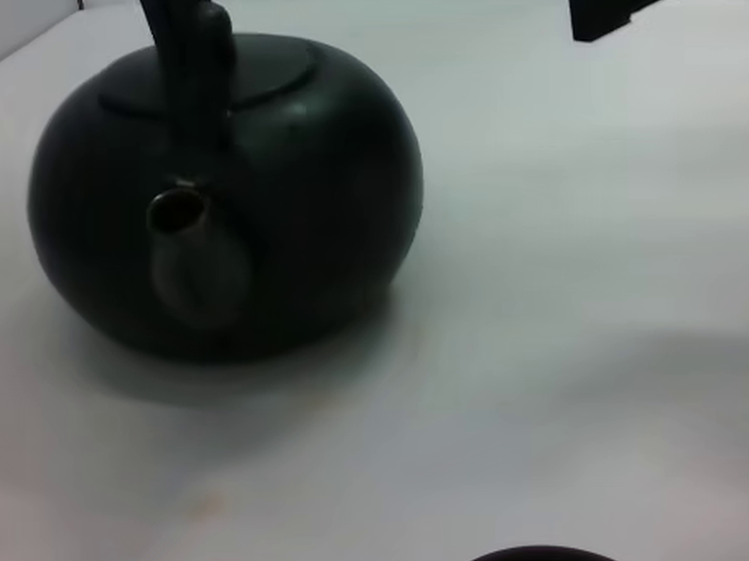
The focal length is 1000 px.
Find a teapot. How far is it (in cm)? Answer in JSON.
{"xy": [229, 186], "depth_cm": 28.6}
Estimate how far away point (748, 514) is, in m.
0.248
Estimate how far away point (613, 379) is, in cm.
30.1
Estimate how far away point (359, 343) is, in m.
0.331
